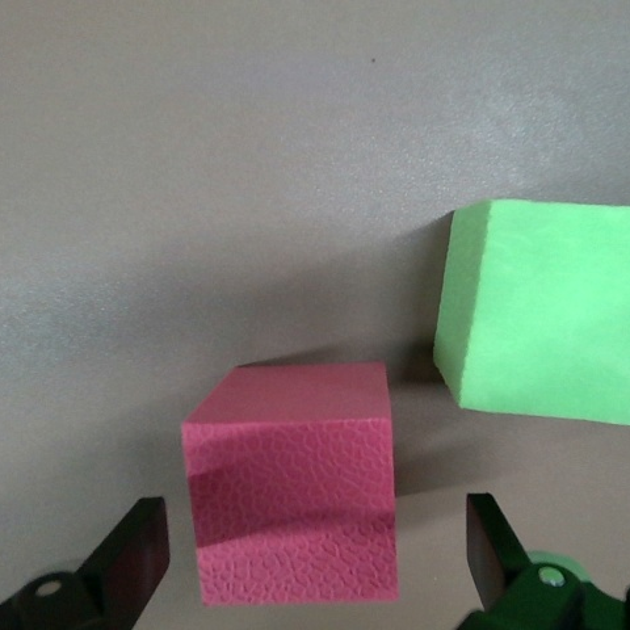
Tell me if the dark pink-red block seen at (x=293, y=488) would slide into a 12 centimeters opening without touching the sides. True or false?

True

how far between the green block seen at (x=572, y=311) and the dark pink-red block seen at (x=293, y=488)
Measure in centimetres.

9.0

